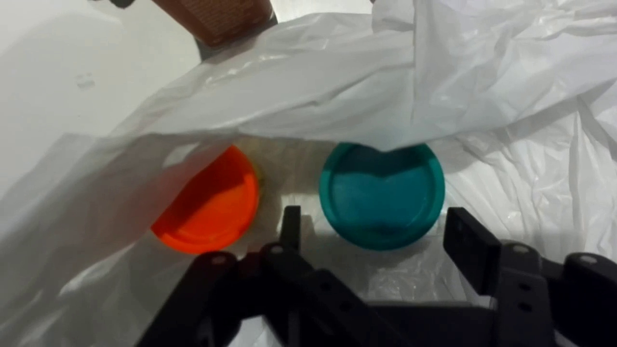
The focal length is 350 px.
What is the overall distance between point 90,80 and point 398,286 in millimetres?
215

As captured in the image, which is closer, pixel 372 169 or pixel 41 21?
pixel 372 169

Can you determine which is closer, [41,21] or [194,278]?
[194,278]

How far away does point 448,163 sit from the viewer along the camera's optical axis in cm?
18.8

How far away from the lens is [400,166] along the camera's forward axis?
6.63 inches

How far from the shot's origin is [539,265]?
0.365 feet

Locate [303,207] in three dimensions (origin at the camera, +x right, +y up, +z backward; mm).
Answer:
(-4, -18, -197)

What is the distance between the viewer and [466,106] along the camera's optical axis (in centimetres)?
12.9

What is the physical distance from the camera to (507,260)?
11.3 centimetres

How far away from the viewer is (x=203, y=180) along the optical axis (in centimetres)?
17.9

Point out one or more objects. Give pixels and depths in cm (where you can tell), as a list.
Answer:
- teal-lidded tub (383,197): 16.9 cm
- orange-red-lidded tub (219,217): 17.9 cm
- plastic bag (328,81)

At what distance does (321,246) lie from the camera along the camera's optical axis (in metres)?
0.197

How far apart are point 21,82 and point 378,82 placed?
21.7cm

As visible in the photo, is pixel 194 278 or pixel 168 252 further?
pixel 168 252

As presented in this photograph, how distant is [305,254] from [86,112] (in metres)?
0.155

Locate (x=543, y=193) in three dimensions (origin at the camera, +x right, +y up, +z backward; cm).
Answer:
(12.0, -0.9, -18.3)

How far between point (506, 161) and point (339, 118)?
0.109m

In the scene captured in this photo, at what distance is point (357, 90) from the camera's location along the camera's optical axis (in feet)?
0.414
